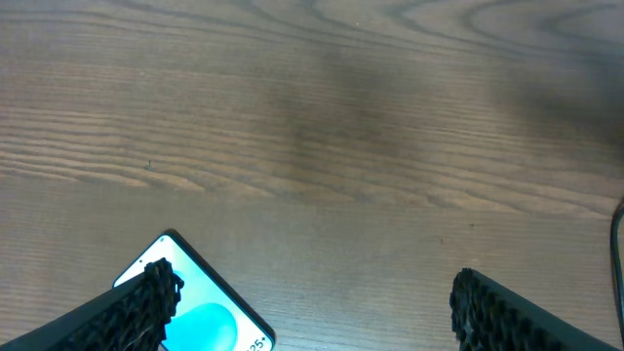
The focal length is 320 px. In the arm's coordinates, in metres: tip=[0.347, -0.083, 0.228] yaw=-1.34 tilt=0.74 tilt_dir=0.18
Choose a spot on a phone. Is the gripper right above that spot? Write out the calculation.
Phone: pixel (217, 325)
Where the gripper would land: (303, 272)
Offset right in the picture ≈ -0.081 m
Offset up in the picture ≈ -0.048 m
Picture right, in the arm's axes = (cos(yaw), sin(yaw)) = (cos(-1.34), sin(-1.34)) = (0.229, -0.973)
Picture up, in the arm's axes = (-sin(yaw), cos(yaw)) = (0.973, 0.229)
Move = offset right × picture right + offset up × picture up = -0.081 × (0.229, -0.973) + (-0.048) × (0.973, 0.229) = (-0.065, 0.068) m
Target = tip + move = (0.347, -0.083) + (-0.065, 0.068) = (0.282, -0.015) m
Distance to move = √((-0.065)² + 0.068²) = 0.094 m
Lined up (within 0.02 m)? 0.094 ≥ 0.02, so no
